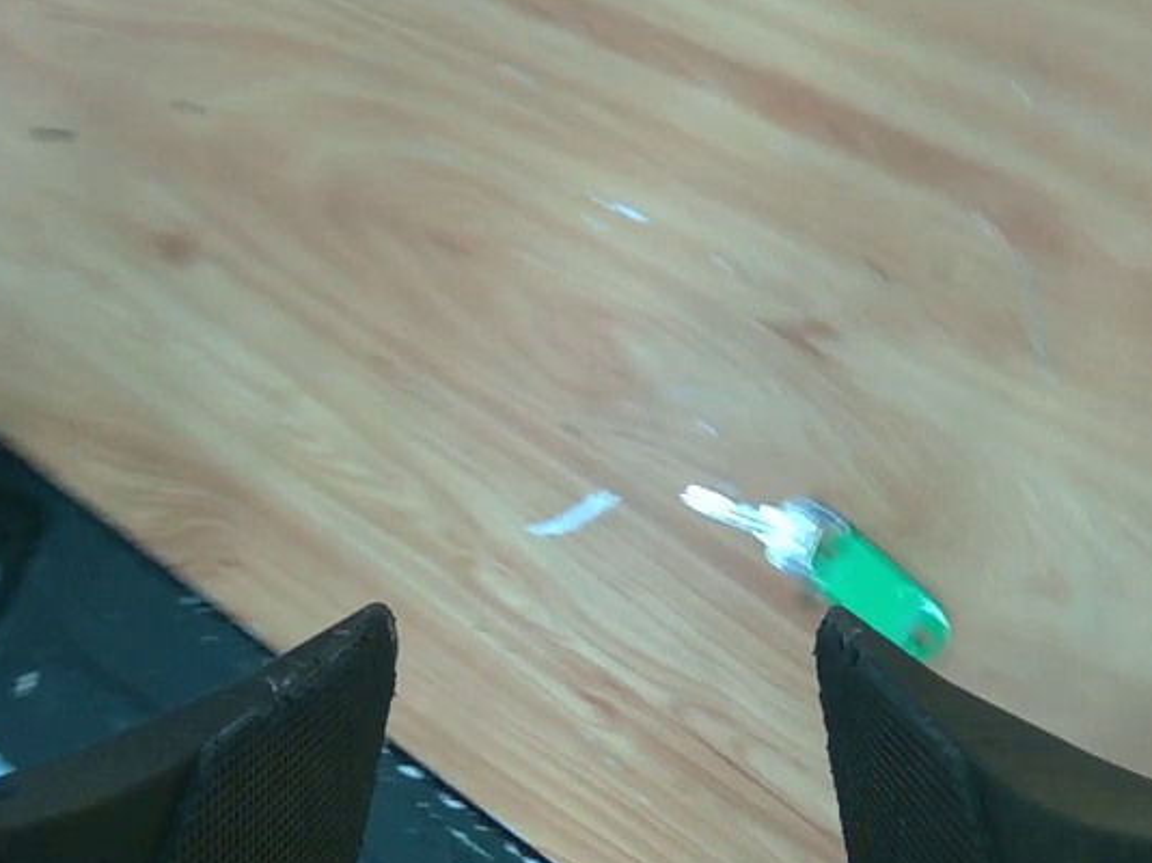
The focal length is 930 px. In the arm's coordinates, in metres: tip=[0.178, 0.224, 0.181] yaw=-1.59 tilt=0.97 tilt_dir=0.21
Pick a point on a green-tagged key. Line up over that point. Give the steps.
Green-tagged key: pixel (818, 549)
Where the gripper would land: (780, 596)
Error right in the image ≈ 0.013 m
Error up in the image ≈ 0.015 m
Image right, in the arm's axes = (cos(yaw), sin(yaw)) = (cos(-1.59), sin(-1.59)) = (-0.019, -1.000)
Image up, in the arm's axes = (-sin(yaw), cos(yaw)) = (1.000, -0.019)
Move = error right × image right + error up × image up = 0.013 × (-0.019, -1.000) + 0.015 × (1.000, -0.019) = (0.015, -0.013) m
Target = tip + move = (0.178, 0.224) + (0.015, -0.013) = (0.193, 0.211) m
Length of the move = √(0.015² + (-0.013)²) = 0.01985 m
Lined up before moving (within 0.02 m)? 0.01985 < 0.02, so yes
